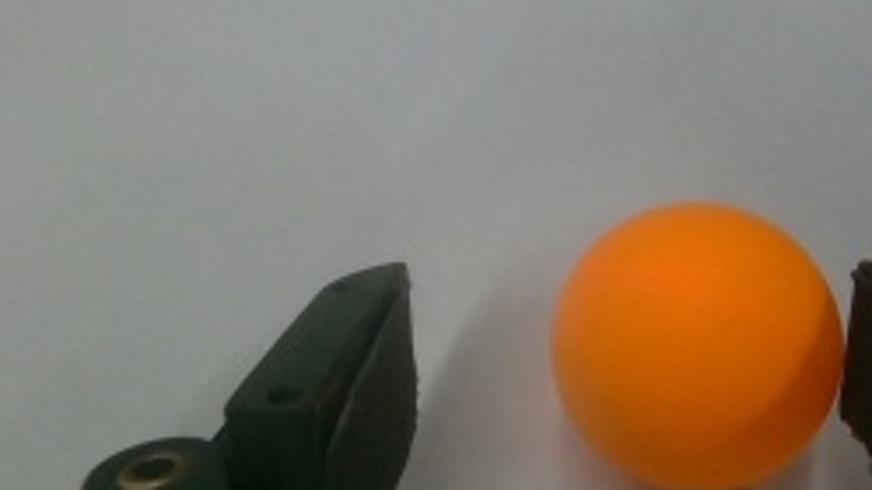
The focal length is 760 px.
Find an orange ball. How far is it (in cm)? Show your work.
Pixel: (695, 316)
Edges: (555, 348), (842, 348)
Span in pixels = 842 - 555 = 287 px
Real span: about 3.3 cm
Distance = focal length * real span / span in pixels = 760 * 3.3 / 287 = 8.7 cm
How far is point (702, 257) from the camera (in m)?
0.086
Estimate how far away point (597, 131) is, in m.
0.164
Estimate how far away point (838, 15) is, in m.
0.200
